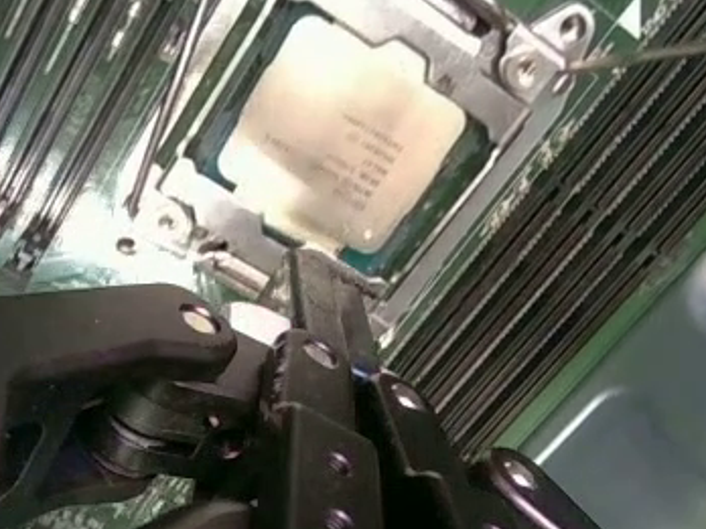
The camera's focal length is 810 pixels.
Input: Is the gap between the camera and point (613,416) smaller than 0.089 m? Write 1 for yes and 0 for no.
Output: 0
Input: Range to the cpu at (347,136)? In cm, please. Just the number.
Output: 18.0
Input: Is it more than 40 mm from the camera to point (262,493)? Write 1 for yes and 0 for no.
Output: 1
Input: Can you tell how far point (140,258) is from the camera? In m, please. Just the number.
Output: 0.191
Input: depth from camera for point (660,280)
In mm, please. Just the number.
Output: 211
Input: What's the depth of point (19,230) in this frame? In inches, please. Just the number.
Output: 7.0
